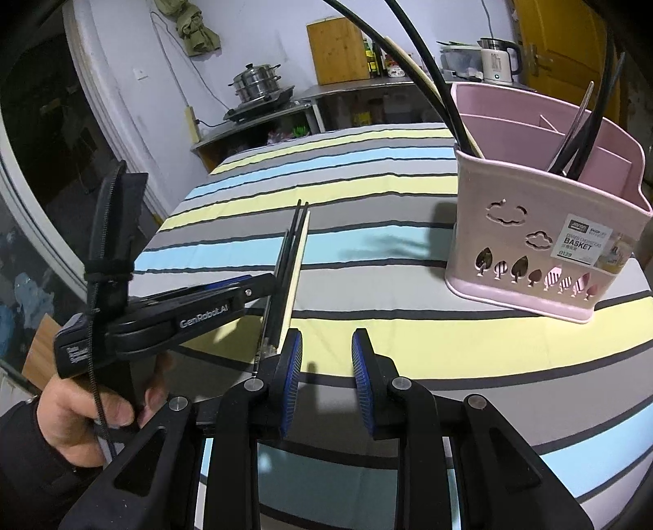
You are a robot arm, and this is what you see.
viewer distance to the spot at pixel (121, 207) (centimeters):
9.6
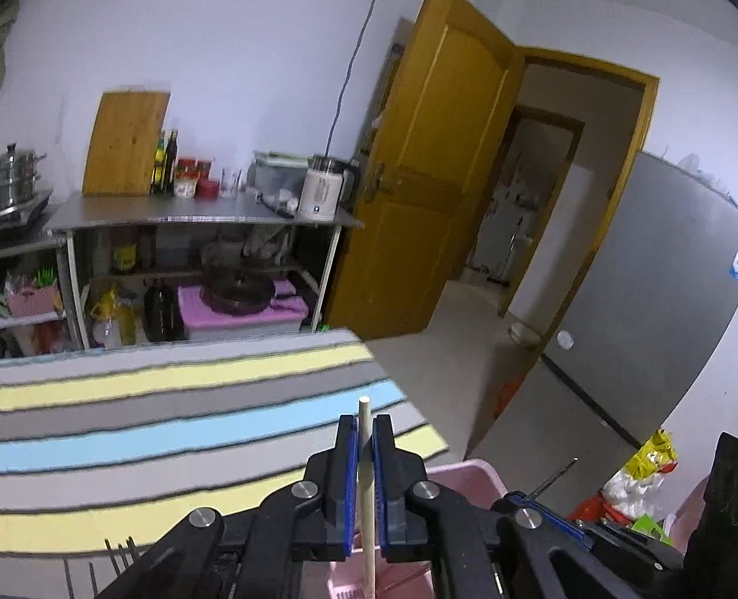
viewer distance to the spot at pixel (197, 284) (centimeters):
130.4
